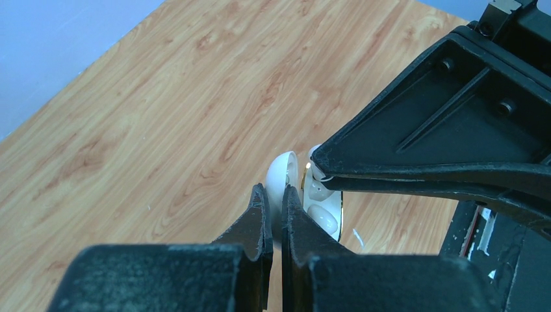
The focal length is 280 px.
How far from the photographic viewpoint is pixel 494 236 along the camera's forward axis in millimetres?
422

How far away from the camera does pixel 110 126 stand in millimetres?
495

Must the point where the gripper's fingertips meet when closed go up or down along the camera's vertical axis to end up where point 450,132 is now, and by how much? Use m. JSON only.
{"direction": "up", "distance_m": 0.029}

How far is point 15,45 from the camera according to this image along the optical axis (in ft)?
1.429

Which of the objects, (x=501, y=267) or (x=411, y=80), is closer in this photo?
(x=411, y=80)

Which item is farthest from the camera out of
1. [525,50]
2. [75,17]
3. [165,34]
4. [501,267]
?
[165,34]

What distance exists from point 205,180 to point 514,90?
0.413 metres

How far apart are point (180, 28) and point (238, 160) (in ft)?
1.102

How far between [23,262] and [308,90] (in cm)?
52.4

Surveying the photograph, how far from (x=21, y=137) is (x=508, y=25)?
65.9 centimetres

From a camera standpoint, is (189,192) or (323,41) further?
(323,41)

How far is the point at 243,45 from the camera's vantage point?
0.573m

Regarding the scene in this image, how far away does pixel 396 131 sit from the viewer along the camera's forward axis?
0.412ft

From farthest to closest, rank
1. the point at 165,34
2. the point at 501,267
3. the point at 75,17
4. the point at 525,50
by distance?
the point at 165,34, the point at 75,17, the point at 501,267, the point at 525,50

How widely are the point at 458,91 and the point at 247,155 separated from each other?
1.230ft

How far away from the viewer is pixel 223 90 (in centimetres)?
52.8

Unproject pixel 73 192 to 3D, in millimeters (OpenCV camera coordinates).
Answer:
(-333, 55, 446)

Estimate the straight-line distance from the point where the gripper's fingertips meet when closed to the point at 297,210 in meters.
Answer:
0.037

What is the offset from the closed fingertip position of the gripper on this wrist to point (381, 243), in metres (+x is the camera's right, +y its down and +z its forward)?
(0.153, 0.109, 0.270)

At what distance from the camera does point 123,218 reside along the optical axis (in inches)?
16.94

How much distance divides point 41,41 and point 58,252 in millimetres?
344

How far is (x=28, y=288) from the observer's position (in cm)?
39.0

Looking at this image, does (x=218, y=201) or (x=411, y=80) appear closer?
(x=411, y=80)

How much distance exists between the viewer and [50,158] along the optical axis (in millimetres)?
469

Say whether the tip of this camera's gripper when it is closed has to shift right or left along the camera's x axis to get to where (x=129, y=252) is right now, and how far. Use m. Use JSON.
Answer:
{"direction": "left", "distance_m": 0.017}

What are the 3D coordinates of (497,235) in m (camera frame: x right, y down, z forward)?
(0.331, 0.117, 0.423)

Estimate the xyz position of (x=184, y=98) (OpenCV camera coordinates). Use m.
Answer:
(-0.177, -0.112, 0.520)
